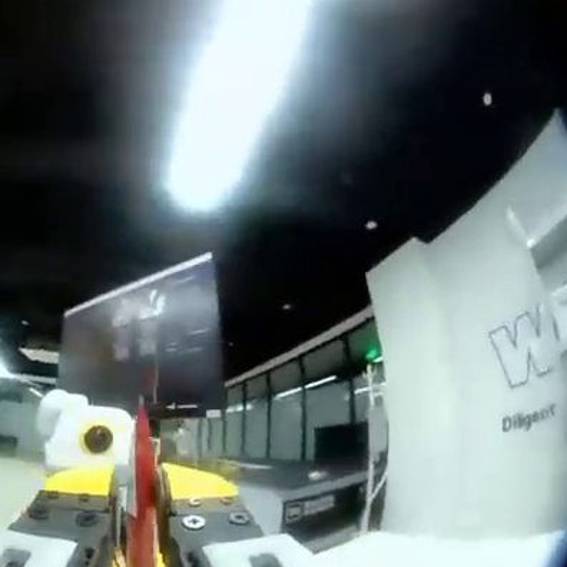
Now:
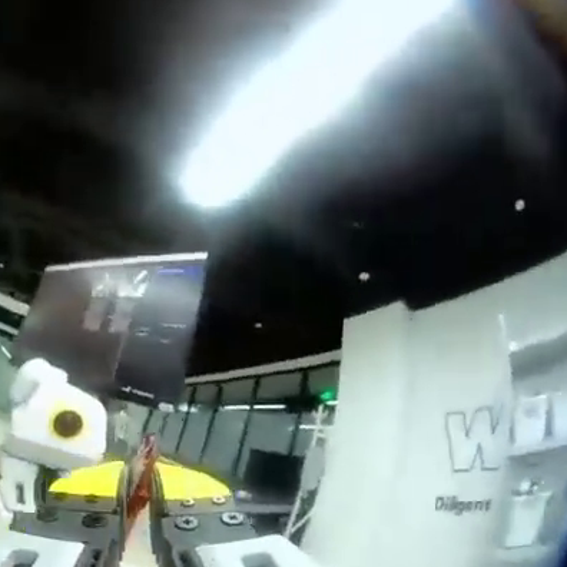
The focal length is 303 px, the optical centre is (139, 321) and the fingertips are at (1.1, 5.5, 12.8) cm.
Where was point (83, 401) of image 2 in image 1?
[109, 415]
